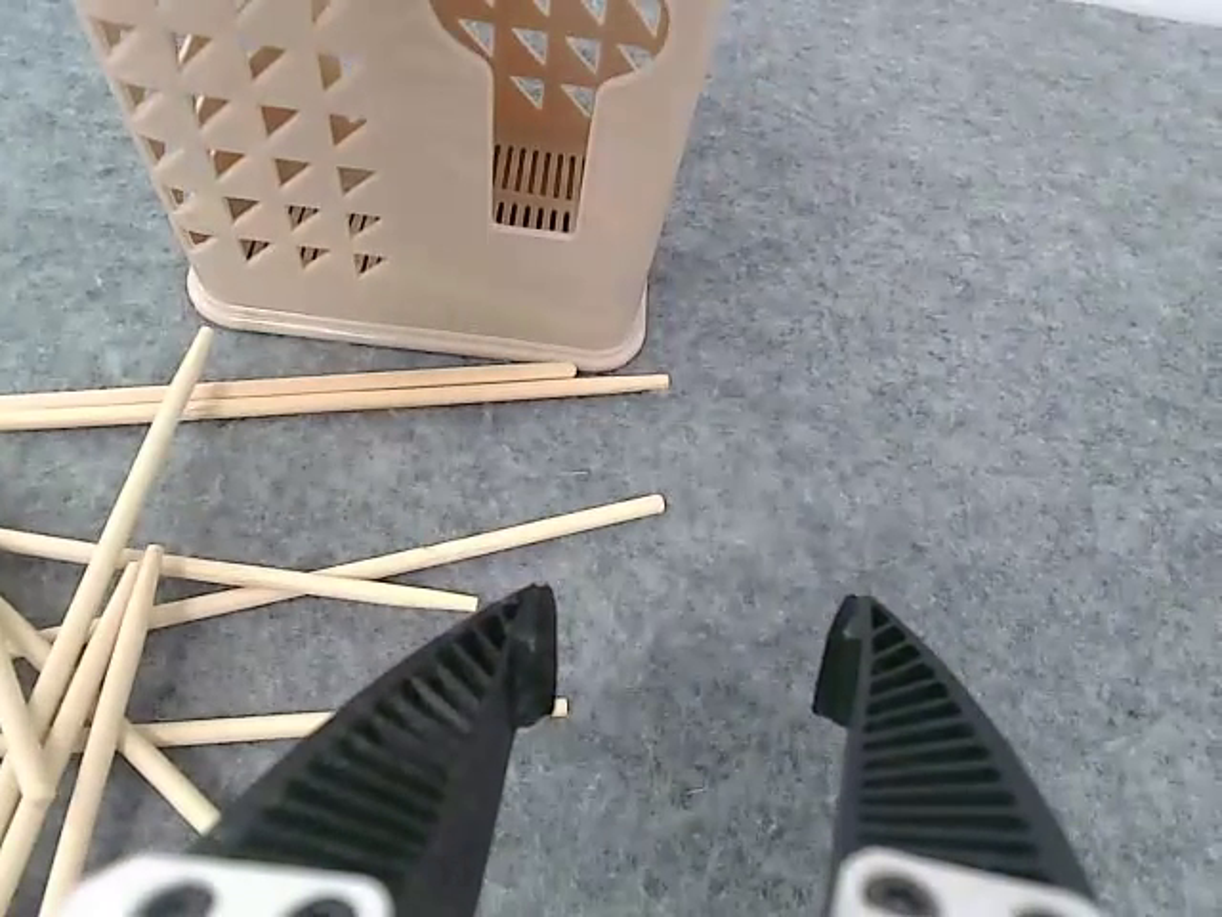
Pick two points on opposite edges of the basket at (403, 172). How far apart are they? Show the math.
True size ≈ 13.4 cm
Edges: (155, 185), (674, 185)
Apparent size = 674 − 155 = 519 px
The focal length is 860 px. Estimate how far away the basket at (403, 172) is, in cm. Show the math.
Distance = focal length × true size ÷ apparent size = 860 × 13.4 ÷ 519 = 22.2 cm
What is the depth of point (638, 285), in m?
0.26
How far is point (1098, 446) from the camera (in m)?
0.29
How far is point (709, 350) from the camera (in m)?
0.29
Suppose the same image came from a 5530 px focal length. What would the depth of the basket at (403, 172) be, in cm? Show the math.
Distance = focal length × true size ÷ apparent size = 5530 × 13.4 ÷ 519 = 142.8 cm
